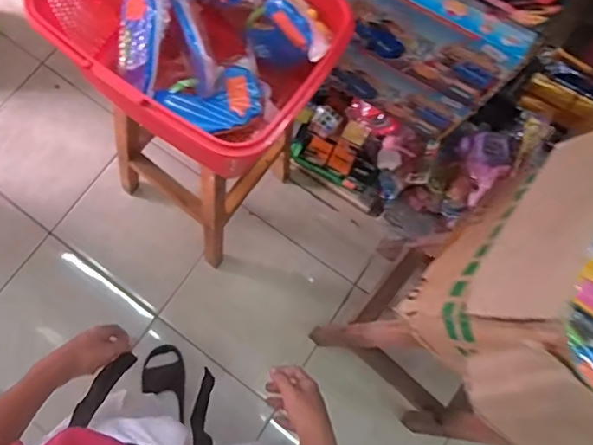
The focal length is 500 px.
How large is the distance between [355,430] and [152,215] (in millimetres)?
771

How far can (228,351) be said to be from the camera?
4.716 ft

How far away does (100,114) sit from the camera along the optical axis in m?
1.396

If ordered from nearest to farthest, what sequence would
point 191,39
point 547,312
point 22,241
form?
point 547,312 < point 191,39 < point 22,241

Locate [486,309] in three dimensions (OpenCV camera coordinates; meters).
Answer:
(0.188, 0.085, 0.555)

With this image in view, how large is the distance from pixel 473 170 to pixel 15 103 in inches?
51.17

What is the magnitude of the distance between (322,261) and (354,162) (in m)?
0.325

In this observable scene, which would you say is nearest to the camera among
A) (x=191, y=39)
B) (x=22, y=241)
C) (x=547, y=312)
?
(x=547, y=312)

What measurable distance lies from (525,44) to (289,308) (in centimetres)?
97.5

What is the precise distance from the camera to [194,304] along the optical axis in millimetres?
1453

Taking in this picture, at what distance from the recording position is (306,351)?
4.655 feet

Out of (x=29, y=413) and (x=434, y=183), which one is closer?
(x=29, y=413)

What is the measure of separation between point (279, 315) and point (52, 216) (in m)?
0.718

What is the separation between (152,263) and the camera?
52.92 inches

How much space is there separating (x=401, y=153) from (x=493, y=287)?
0.778 meters

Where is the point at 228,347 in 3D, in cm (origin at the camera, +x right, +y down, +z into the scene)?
(-20.0, 35.0, 144.0)

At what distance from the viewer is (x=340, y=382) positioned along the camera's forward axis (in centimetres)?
139.5

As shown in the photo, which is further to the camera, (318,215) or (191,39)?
(318,215)

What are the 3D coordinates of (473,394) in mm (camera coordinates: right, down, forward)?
(175, 172, 563)

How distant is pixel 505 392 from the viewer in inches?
20.50

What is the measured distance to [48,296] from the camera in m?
1.309

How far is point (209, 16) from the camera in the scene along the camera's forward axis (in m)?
0.823

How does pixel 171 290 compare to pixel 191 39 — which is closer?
pixel 191 39
